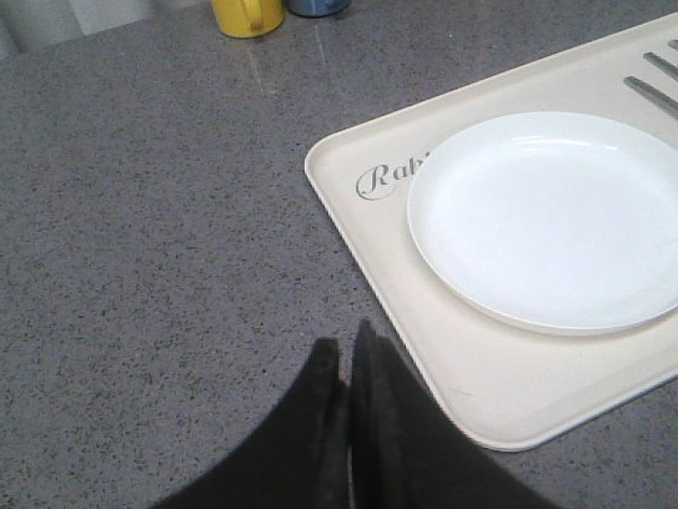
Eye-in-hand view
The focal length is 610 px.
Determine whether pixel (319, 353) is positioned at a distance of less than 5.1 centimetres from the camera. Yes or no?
No.
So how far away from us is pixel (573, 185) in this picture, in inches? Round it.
16 inches.
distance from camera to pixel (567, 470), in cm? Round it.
29 centimetres.
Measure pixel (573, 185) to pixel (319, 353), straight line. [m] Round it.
0.34 metres.
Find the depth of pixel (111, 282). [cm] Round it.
41 centimetres.
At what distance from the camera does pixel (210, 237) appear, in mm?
420 millimetres.
